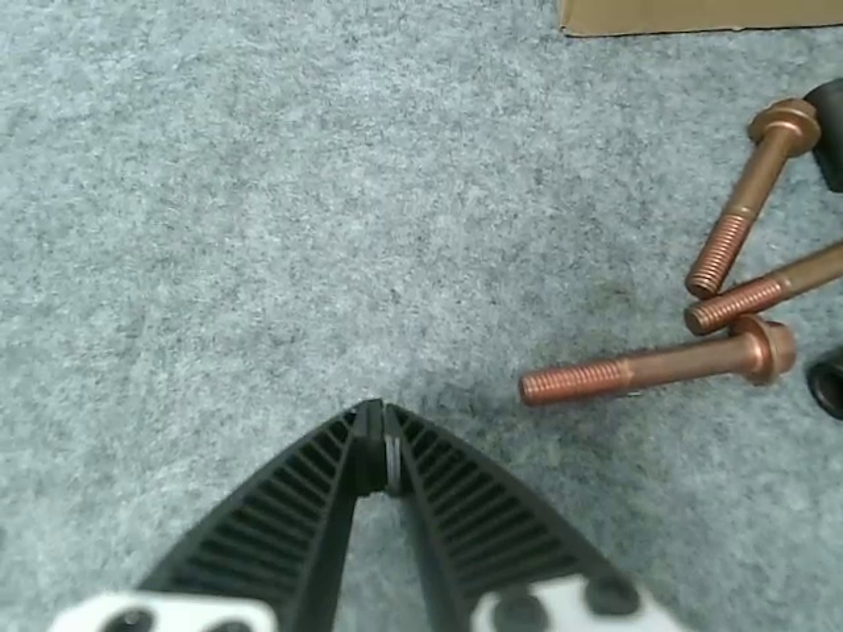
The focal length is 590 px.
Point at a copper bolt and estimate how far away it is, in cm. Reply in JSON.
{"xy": [785, 131], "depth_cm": 19.3}
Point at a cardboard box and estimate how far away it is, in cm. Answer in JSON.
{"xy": [646, 20], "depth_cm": 21.8}
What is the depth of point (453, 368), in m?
0.17
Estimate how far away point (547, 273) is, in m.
0.18
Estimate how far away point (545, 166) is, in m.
0.20
